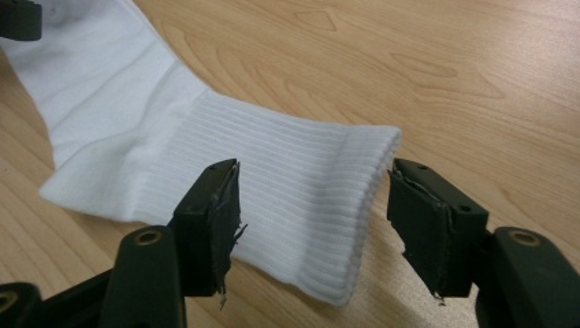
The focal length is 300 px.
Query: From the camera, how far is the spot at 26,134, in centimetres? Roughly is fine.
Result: 17 centimetres
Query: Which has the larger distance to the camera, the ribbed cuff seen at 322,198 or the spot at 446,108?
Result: The spot at 446,108
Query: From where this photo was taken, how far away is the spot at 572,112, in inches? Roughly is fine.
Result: 6 inches
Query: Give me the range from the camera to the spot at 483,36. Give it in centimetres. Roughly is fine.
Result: 17 centimetres
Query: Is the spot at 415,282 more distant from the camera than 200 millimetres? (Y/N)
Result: N
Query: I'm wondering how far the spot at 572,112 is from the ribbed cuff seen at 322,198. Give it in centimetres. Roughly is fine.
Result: 13 centimetres
